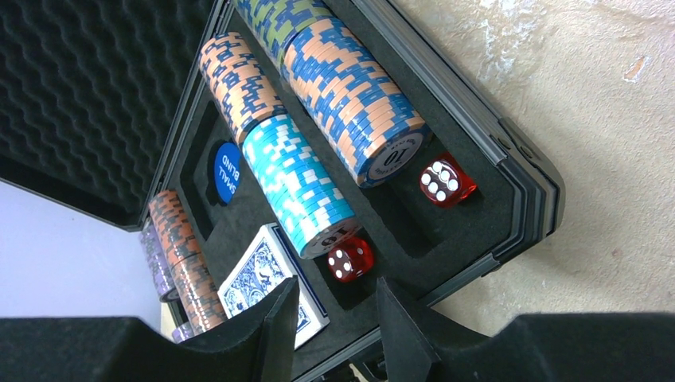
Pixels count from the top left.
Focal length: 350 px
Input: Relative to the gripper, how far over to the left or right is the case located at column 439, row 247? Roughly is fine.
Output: Best guess: 4 cm to the right.
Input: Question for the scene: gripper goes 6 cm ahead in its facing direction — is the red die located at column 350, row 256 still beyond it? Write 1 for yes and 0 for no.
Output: 0
